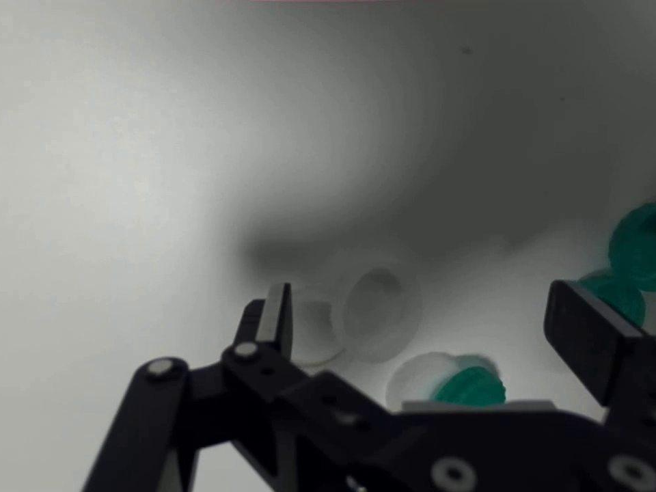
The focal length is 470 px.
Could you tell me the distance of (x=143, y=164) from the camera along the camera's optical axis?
170 mm

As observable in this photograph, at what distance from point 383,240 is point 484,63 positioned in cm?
7.8

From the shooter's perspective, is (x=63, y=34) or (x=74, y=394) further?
(x=74, y=394)

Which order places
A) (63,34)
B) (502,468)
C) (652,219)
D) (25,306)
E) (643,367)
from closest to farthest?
1. (502,468)
2. (643,367)
3. (63,34)
4. (25,306)
5. (652,219)

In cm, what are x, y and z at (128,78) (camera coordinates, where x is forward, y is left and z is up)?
(16.0, 6.8, 5.7)

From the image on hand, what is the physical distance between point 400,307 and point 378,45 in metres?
0.11

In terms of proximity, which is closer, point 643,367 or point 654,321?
point 643,367

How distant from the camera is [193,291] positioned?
0.19 meters

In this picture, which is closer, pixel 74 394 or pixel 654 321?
pixel 74 394

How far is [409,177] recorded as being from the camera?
0.615ft

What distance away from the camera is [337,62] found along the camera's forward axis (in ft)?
0.56

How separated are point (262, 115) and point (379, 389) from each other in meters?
0.13

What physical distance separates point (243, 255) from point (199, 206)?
26mm

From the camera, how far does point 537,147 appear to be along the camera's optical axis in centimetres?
19.3

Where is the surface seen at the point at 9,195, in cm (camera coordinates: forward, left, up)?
(16.6, 11.3, 1.8)

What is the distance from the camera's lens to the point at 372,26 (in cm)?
16.8

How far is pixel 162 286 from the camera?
0.608ft

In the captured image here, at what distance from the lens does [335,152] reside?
180 mm

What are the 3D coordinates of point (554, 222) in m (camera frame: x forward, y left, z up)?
(0.205, -0.099, 0.010)

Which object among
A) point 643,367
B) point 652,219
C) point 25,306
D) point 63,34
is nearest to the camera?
point 643,367

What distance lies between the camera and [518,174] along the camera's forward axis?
0.640ft

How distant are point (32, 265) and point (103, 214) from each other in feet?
0.11
